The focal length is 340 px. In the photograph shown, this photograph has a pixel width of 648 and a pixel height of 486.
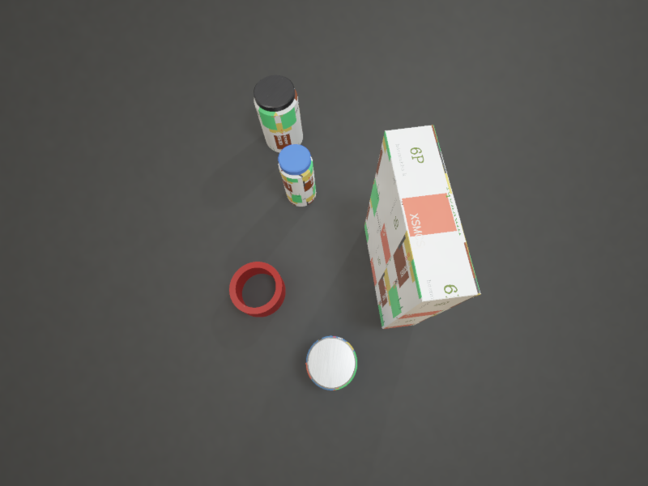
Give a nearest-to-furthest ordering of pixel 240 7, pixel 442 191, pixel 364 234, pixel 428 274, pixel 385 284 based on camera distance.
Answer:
pixel 428 274 < pixel 442 191 < pixel 385 284 < pixel 364 234 < pixel 240 7

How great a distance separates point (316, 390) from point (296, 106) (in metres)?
0.54

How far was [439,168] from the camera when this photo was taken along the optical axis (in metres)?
0.40

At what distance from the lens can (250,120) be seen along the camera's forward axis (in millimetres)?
817

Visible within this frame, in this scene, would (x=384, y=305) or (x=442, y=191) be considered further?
(x=384, y=305)

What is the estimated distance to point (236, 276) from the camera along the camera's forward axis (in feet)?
2.10

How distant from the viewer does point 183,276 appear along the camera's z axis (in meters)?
0.69

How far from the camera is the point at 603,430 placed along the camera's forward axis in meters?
0.58

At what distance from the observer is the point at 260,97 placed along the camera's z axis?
650mm

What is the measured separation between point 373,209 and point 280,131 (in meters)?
0.28

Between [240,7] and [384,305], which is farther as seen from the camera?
[240,7]

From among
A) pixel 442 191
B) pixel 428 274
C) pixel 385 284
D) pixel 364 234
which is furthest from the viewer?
pixel 364 234

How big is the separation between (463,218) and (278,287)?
16.26 inches

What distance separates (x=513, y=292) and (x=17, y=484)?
95.2 centimetres

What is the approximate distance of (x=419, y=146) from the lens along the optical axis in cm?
41.1

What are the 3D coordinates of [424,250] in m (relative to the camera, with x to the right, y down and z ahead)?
(0.109, 0.008, 0.367)

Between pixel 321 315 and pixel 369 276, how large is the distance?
12.4 cm

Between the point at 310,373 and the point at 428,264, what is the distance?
0.27m

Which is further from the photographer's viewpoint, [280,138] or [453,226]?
[280,138]

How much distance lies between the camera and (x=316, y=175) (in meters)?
0.76

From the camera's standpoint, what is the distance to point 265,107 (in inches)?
25.45

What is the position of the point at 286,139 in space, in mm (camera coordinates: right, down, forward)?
(-82, -224, 733)

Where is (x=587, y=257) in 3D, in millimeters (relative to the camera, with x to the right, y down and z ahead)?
(530, 30, 679)
